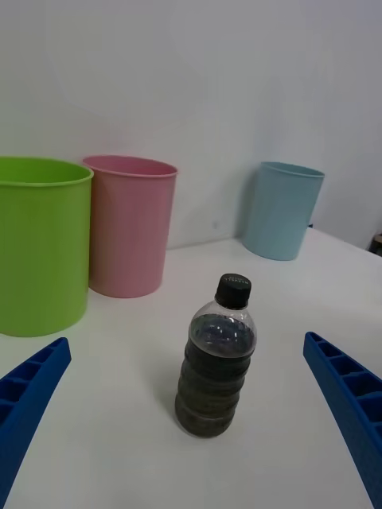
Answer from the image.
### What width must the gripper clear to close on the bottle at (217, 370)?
6.5 cm

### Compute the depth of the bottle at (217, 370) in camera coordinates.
29.5 cm

